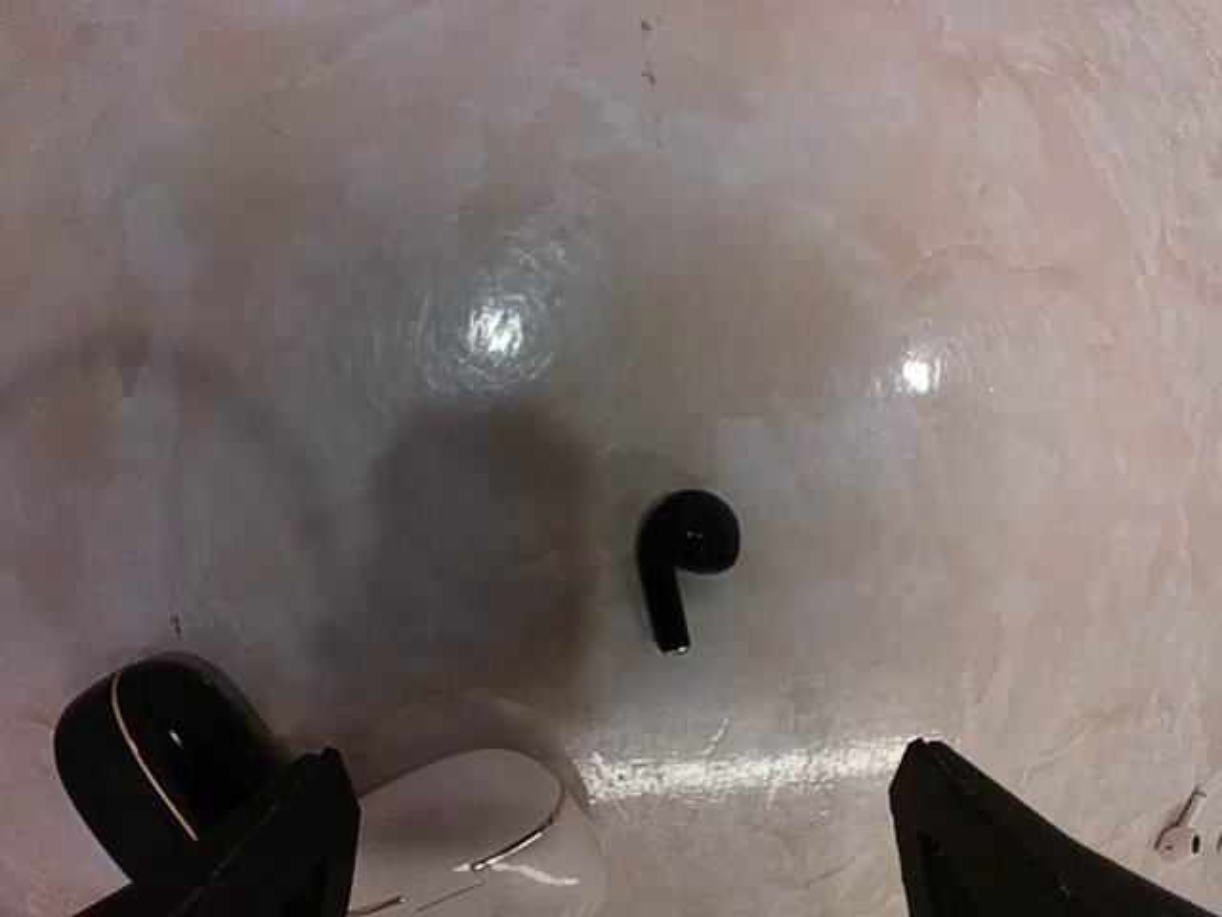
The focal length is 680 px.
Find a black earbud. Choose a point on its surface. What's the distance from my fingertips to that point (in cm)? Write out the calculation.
Where the fingertips would meet: pixel (621, 793), depth ≈ 9.4 cm
Black earbud: pixel (678, 554), depth ≈ 12.2 cm
Forward = object depth - fingertip depth = 12.2 - 9.4 = 2.8 cm
Right of the fingertips ≈ 1.1 cm
Down from the fingertips ≈ -3.3 cm
Total distance = √(forward² + right² + down²) = √(2.8² + 1.1² + (-3.3)²) = 4.5 cm
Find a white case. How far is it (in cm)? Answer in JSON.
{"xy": [468, 831], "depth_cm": 11.7}
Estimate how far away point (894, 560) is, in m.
0.138
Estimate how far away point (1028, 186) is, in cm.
14.1
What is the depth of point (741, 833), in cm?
13.6
